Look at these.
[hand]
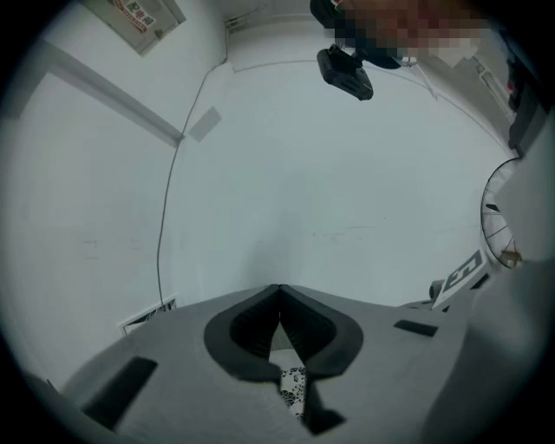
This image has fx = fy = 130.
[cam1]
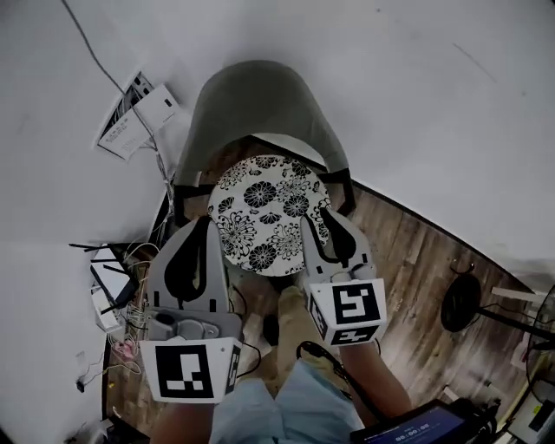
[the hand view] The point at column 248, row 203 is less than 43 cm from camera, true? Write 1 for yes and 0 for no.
0
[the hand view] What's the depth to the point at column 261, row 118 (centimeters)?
57.4 cm
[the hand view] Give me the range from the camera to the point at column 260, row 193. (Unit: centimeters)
56.7 cm
